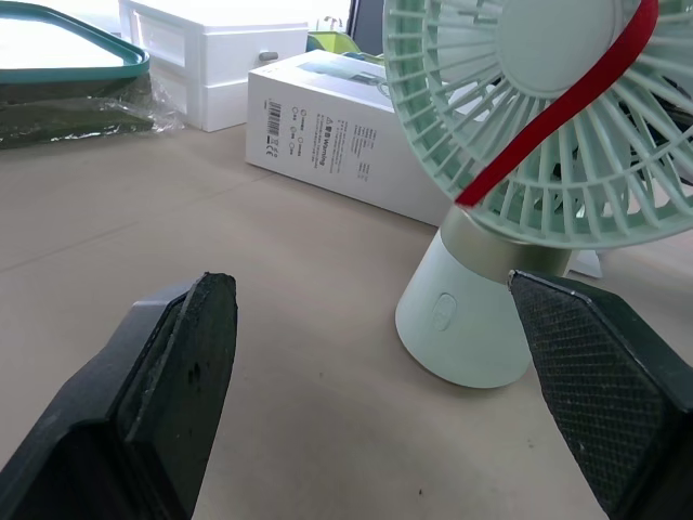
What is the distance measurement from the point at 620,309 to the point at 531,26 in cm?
11.3

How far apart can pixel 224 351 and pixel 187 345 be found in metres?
0.02

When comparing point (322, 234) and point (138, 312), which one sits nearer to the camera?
point (138, 312)

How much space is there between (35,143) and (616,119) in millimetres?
400

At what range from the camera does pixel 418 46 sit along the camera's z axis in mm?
173

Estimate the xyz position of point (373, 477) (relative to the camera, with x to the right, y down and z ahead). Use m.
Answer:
(0.011, 0.090, 0.176)

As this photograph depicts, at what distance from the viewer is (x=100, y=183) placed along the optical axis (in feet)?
1.08

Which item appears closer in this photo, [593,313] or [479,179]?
[593,313]

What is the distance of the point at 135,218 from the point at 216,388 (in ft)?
0.83

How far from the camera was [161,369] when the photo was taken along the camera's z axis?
2.40 inches

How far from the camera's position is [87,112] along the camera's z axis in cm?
35.1

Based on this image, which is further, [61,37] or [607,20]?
[61,37]

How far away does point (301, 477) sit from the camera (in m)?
0.17

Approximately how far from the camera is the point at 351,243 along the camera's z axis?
322 mm

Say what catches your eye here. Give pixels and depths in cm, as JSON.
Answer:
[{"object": "grille", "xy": [510, 129], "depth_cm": 16.3}, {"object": "red strap", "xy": [563, 102], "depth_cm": 13.8}]

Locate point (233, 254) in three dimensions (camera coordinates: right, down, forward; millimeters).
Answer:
(-75, -3, 285)

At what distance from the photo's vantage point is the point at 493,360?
0.702 ft

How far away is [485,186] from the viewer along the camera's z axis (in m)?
0.17
